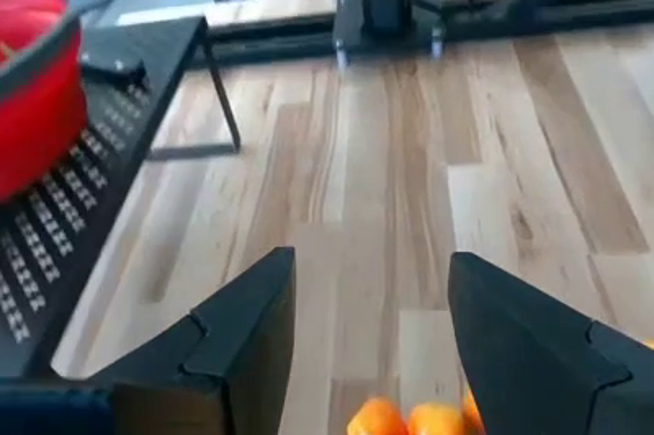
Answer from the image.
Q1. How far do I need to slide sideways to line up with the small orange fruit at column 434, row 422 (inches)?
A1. Close to 1.9 inches to the right.

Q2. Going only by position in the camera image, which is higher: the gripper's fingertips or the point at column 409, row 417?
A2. The gripper's fingertips are higher in the camera image.

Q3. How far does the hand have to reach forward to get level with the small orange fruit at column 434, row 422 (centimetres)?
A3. Approx. 13.0 centimetres.

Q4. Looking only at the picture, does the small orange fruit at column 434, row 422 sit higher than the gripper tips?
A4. No.

